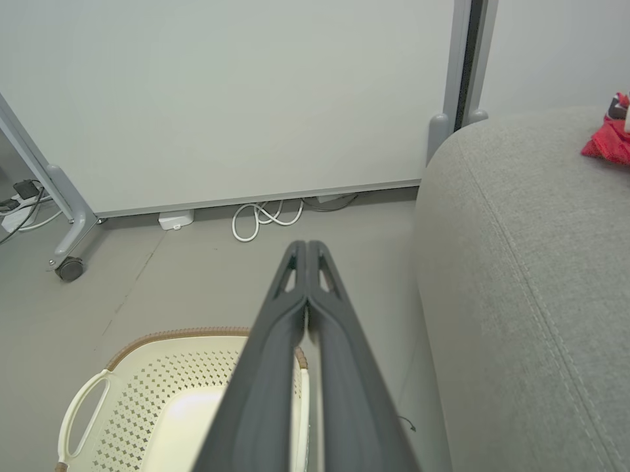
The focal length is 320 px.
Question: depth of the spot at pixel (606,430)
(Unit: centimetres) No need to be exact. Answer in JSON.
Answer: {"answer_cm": 17}

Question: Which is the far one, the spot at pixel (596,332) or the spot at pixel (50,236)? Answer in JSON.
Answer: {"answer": "spot at pixel (50,236)"}

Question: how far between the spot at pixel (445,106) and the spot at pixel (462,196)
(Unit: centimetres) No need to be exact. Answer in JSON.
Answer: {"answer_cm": 41}

